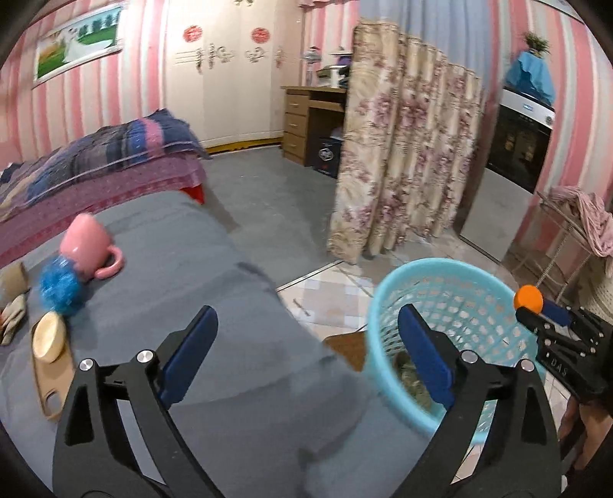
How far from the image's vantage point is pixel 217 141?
89.72 inches

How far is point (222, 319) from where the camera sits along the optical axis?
0.686ft

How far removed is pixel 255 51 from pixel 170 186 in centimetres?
202.4

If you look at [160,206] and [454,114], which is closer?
[160,206]

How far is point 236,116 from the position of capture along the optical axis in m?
2.247

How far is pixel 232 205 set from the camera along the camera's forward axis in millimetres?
1419

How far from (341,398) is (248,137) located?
108.74 inches

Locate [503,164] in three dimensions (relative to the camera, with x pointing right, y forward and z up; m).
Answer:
(1.107, 0.930, 0.447)

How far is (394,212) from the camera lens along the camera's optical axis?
0.933m

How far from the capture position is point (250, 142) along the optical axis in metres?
2.511

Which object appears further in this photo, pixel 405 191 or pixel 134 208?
pixel 405 191

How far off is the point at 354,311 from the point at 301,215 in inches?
27.71

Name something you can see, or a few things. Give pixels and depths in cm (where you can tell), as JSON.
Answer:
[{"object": "wooden bowl", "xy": [48, 335]}, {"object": "blue scrub ball", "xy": [59, 285]}, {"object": "grey-covered table", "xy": [214, 268], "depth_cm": 25.7}, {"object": "cutting board", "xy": [51, 379]}, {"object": "basket", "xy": [382, 291], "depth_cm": 24.2}, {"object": "tipped pink mug", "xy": [86, 245]}]

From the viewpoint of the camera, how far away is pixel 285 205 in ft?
4.760

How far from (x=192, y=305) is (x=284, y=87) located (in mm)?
2224

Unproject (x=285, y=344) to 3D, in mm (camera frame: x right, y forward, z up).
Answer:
(-19, 198, -90)

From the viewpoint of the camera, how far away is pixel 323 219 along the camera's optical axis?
4.421 ft

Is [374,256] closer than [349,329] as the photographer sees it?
No
